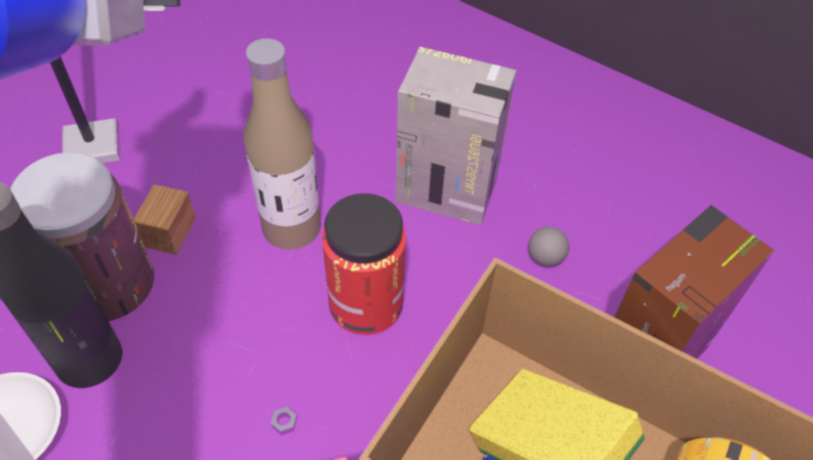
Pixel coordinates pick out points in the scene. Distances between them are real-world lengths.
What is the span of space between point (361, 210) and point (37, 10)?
375mm

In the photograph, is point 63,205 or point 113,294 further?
point 113,294

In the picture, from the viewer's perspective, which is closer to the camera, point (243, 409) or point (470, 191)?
point (243, 409)

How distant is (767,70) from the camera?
0.85m

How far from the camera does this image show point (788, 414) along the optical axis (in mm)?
591

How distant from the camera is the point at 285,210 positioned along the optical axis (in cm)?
75.4

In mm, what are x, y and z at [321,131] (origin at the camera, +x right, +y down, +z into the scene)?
(-95, -110, 902)

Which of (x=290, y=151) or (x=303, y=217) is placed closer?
(x=290, y=151)

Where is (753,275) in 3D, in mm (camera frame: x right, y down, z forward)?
(268, 35, 625)

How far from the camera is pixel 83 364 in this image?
683 millimetres

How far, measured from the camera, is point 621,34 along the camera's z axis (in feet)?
3.06

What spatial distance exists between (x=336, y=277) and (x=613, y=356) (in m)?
0.24

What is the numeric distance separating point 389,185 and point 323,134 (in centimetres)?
10.3

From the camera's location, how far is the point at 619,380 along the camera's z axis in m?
0.68

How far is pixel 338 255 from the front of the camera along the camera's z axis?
0.66 metres

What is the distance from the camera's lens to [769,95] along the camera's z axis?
87.3 cm

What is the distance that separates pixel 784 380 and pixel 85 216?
0.62 m
